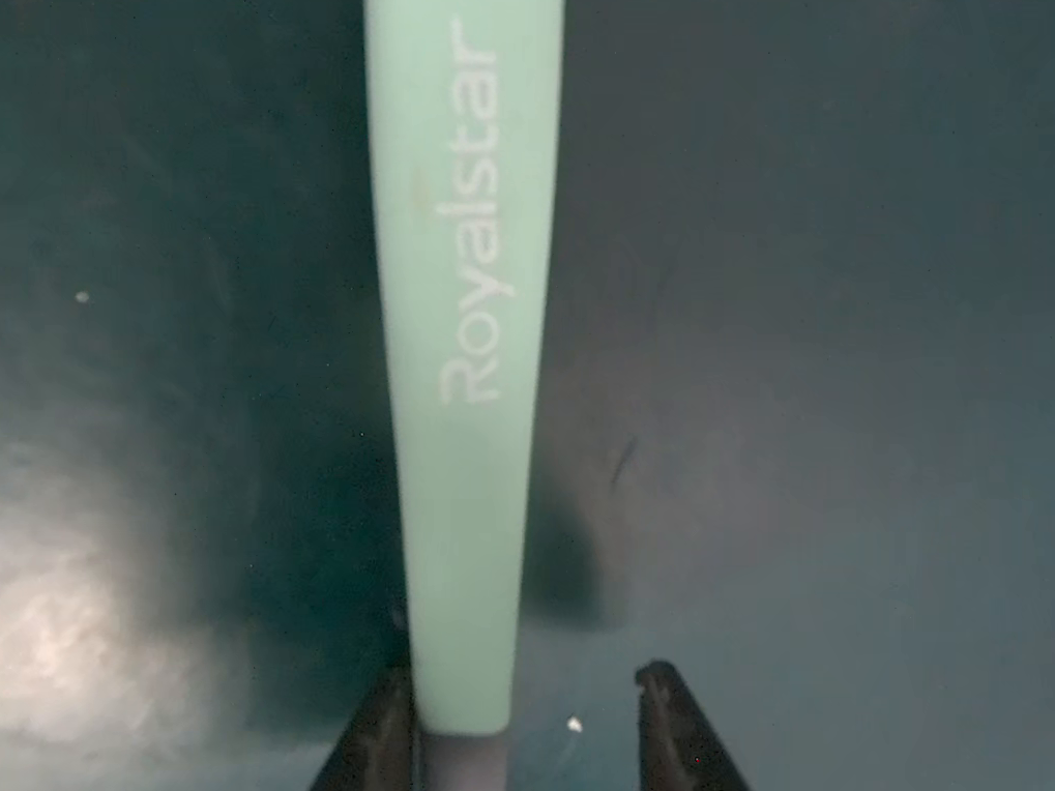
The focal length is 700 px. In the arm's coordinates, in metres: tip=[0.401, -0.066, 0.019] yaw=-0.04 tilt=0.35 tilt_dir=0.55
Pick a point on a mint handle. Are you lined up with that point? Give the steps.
Mint handle: pixel (466, 188)
Going straight down, the gripper lands at: (509, 677)
Gap right in the picture: about -0.009 m
Gap up in the picture: about 0.067 m
Picture right, in the arm's axes = (cos(yaw), sin(yaw)) = (cos(-0.04), sin(-0.04)) = (0.999, -0.040)
Picture up, in the arm's axes = (-sin(yaw), cos(yaw)) = (0.040, 0.999)
Move = gap right * picture right + gap up * picture up = -0.009 * (0.999, -0.040) + 0.067 * (0.040, 0.999) = (-0.006, 0.067) m
Goal = tip + move = (0.401, -0.066) + (-0.006, 0.067) = (0.395, 0.001) m
Distance to move = sqrt((-0.006)^2 + 0.067^2) = 0.067 m
Lined up (within 0.02 m)? 0.067 >= 0.02, so no
